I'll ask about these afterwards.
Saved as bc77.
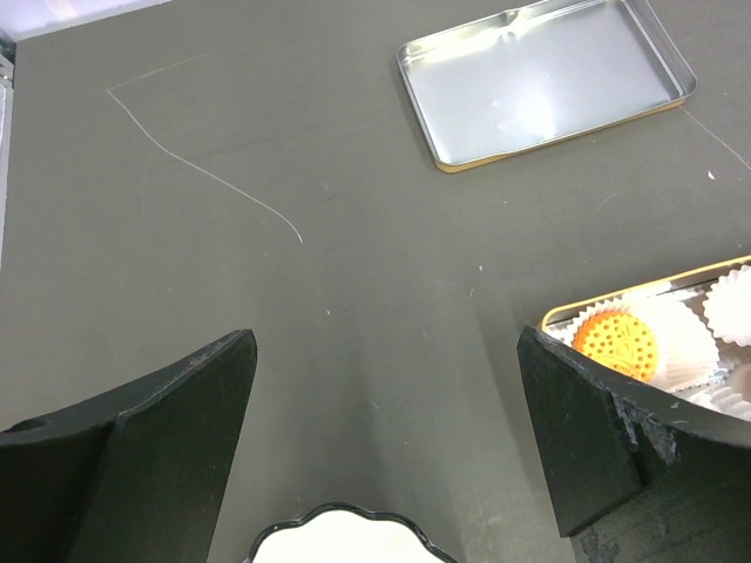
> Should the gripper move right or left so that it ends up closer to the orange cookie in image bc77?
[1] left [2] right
2
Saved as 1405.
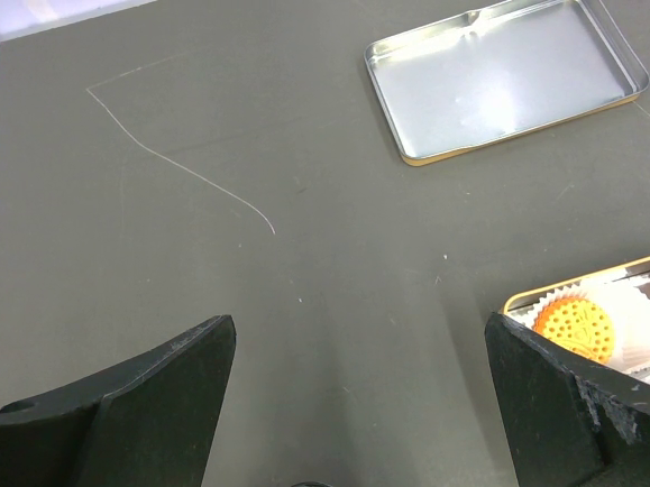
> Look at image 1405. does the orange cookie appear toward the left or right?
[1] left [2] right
2
